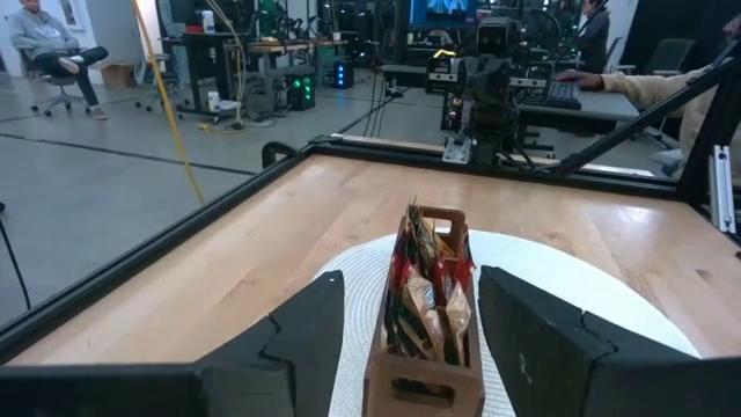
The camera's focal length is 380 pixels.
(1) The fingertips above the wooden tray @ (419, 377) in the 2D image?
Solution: yes
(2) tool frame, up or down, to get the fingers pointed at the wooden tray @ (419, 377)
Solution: down
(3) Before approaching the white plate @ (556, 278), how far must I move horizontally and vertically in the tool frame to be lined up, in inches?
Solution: right 7.8 in; down 6.4 in
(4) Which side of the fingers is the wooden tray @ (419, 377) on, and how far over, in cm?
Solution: right 1.9 cm
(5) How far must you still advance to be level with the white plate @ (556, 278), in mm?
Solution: 281 mm
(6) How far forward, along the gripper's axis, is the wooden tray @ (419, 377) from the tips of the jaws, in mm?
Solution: 90 mm
